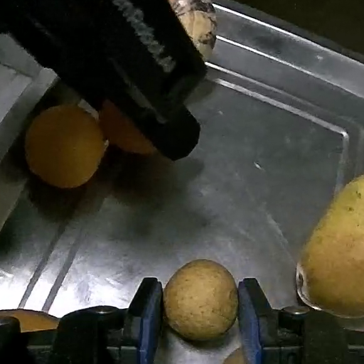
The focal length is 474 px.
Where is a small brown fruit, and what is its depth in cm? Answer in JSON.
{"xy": [199, 298], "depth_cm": 14.3}
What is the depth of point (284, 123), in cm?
24.9
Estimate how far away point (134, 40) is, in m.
0.099
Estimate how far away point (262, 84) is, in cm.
25.9
